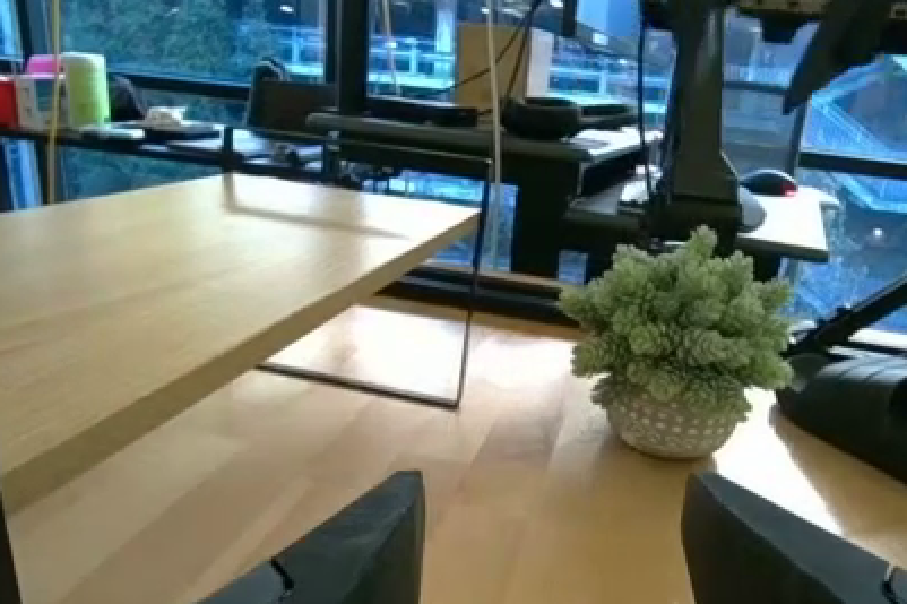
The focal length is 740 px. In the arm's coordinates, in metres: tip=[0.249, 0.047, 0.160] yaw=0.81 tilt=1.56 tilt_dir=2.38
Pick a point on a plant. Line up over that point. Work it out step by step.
Plant: at (681, 360)
Going straight down, the gripper lands: below the image
Offset right in the image ≈ 0.117 m
Offset up in the image ≈ 0.337 m
Image right, in the arm's axes = (cos(yaw), sin(yaw)) = (cos(0.81), sin(0.81)) = (0.689, 0.724)
Image up, in the arm's axes = (-sin(yaw), cos(yaw)) = (-0.724, 0.689)
Move = offset right × image right + offset up × image up = 0.117 × (0.689, 0.724) + 0.337 × (-0.724, 0.689) = (-0.163, 0.317) m
Goal = tip + move = (0.249, 0.047) + (-0.163, 0.317) = (0.086, 0.364) m
Distance to move = √((-0.163)² + 0.317²) = 0.356 m
Lined up already (within 0.02 m)? 0.356 ≥ 0.02, so no
